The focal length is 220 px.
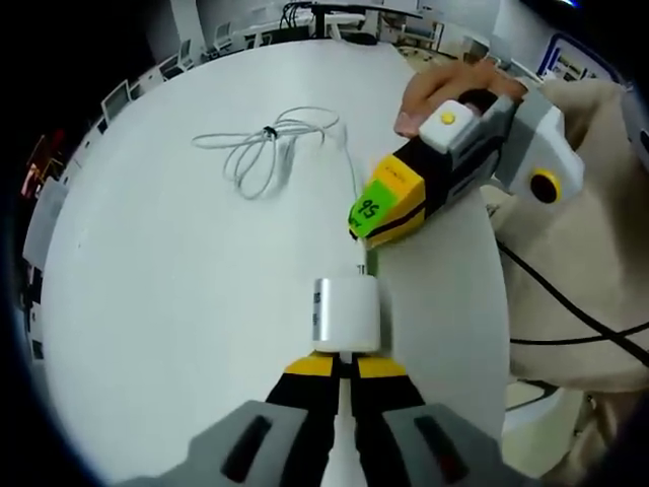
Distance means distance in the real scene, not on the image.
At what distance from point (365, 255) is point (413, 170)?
6.9 centimetres

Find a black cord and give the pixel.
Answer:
(568, 305)

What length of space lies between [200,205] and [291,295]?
129mm

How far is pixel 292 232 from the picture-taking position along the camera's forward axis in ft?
0.521

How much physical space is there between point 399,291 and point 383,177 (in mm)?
77

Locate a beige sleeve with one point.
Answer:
(588, 233)

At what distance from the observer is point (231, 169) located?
0.610 feet

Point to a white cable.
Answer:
(266, 145)

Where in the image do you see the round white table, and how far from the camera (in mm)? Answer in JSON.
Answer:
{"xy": [183, 264], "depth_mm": 148}

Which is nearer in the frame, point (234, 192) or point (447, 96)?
point (447, 96)

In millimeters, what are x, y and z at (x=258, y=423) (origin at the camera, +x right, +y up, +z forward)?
(-25, -53, 46)

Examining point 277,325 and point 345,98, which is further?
point 345,98

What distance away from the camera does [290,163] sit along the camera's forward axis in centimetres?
18.6

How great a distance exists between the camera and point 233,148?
199mm

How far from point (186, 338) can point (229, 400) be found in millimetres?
59

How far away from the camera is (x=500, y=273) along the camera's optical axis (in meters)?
0.145

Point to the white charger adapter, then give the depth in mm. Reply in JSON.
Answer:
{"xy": [346, 311], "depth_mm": 102}

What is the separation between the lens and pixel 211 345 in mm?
125

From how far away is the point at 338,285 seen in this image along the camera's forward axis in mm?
109

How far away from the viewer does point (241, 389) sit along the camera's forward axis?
0.376ft

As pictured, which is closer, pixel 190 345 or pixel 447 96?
pixel 447 96

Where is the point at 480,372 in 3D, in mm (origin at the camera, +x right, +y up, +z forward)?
(106, -93, 116)
